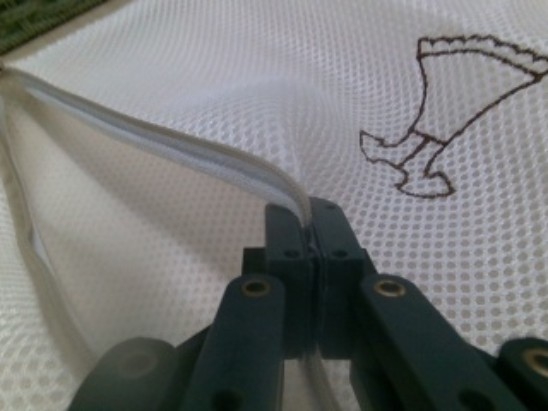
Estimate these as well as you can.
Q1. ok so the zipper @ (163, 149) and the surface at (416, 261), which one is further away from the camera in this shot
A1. zipper @ (163, 149)

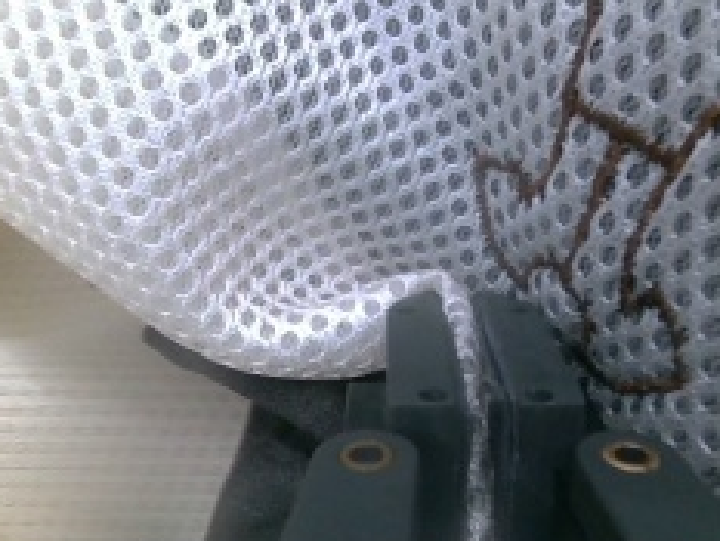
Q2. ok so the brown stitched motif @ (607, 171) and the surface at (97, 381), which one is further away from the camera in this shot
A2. surface at (97, 381)

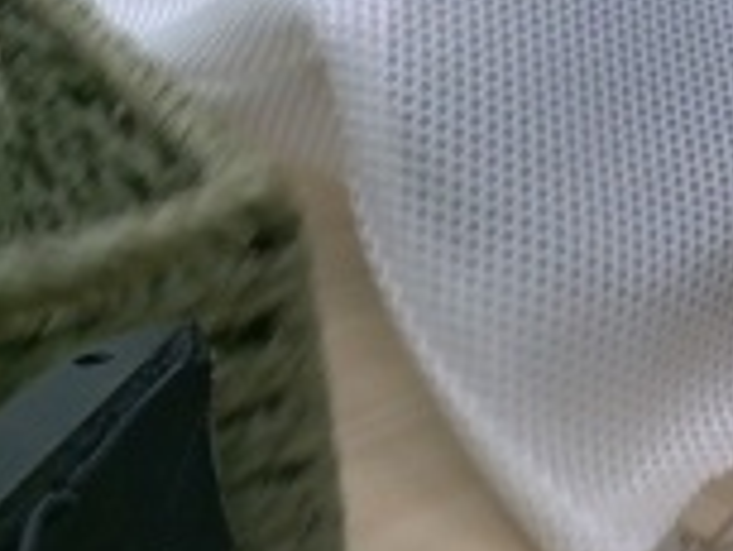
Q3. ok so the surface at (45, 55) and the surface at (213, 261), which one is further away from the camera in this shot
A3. surface at (45, 55)

